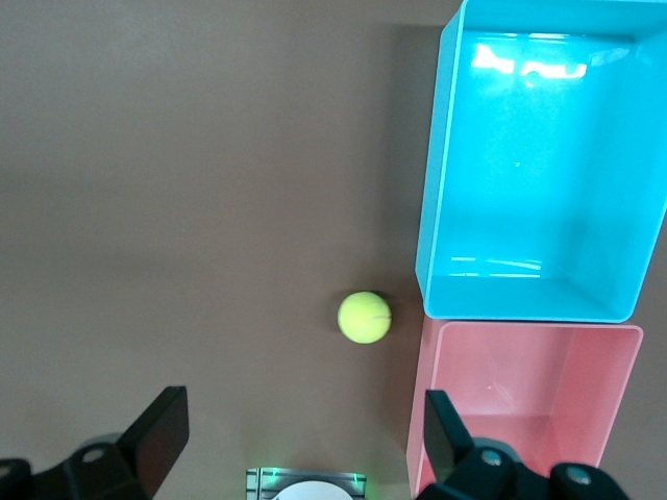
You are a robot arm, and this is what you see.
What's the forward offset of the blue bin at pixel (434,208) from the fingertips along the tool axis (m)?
The blue bin at pixel (434,208): 0.275 m.

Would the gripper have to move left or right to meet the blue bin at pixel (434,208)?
Right!

